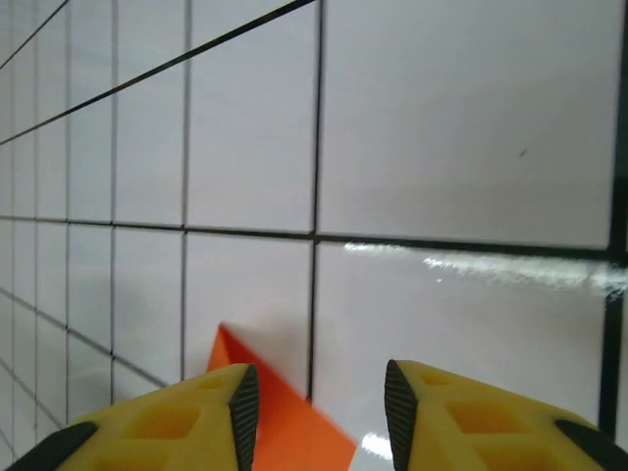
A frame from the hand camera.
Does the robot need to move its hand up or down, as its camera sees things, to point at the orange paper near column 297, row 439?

down

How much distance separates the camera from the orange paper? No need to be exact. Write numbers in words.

seventeen centimetres

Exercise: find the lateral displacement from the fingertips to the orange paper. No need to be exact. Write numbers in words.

left one centimetre

